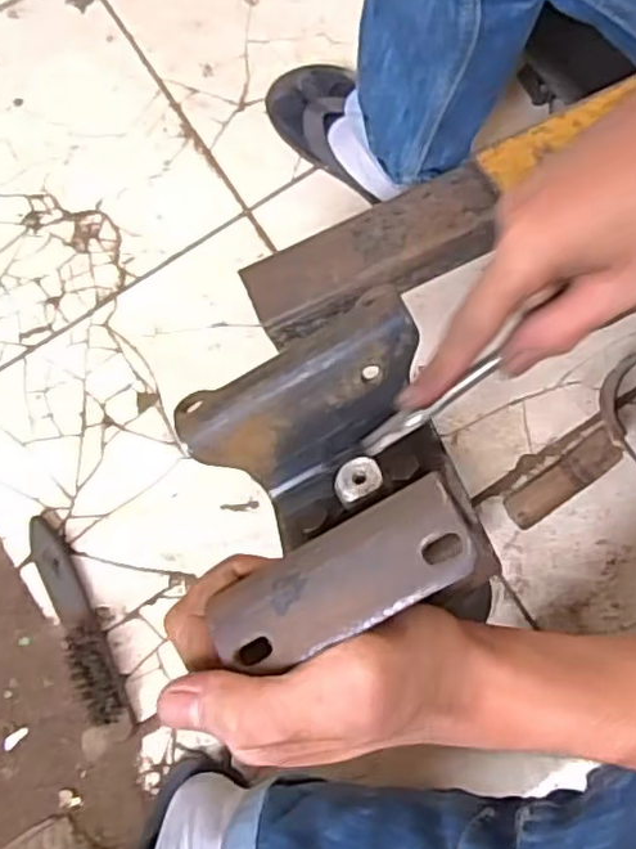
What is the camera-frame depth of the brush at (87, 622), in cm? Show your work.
Opposite edges: (36, 515), (115, 727)
Real size across the view ≈ 22.2 cm
Size in the image = sqrt((115 - 36)^2 + (727 - 515)^2) = 226 px
Focal length ≈ 770 px
Distance = focal length * real size / size in the image = 770 * 22.2 / 226 = 75.6 cm
